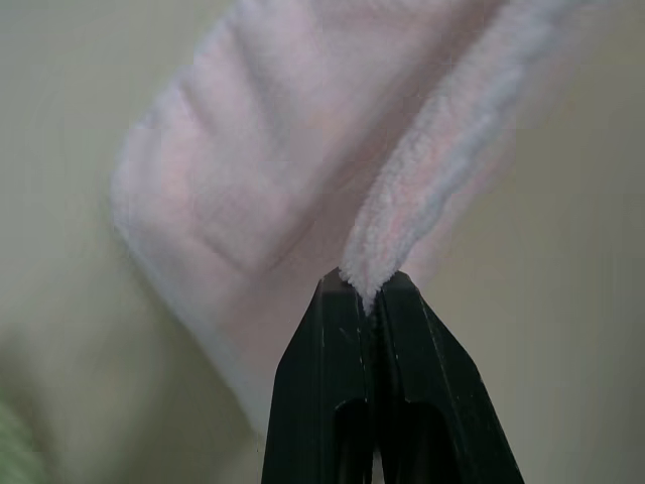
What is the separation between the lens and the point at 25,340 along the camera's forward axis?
186mm

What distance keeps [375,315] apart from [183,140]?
0.15 meters

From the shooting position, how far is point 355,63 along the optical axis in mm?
182

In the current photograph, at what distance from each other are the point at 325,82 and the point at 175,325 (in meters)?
0.13

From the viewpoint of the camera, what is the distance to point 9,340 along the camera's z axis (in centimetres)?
18.8

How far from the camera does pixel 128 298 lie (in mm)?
180

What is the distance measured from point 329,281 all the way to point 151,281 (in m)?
0.13

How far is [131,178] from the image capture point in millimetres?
195

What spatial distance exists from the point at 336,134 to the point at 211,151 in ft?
0.20

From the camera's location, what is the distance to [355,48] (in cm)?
18.4

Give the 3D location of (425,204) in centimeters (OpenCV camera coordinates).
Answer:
(2.1, -0.8, 8.0)

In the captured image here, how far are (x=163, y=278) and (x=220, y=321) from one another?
0.113 feet

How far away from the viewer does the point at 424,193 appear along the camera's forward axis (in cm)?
7.9

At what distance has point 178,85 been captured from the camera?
0.20 m

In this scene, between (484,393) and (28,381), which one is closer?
(484,393)

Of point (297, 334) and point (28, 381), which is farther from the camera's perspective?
point (28, 381)

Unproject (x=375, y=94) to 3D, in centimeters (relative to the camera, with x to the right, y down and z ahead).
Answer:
(2.3, -6.6, 17.6)

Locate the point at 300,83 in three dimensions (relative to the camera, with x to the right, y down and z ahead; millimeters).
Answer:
(-10, -75, 185)

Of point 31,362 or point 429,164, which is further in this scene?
point 31,362

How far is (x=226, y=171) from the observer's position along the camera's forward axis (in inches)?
7.24
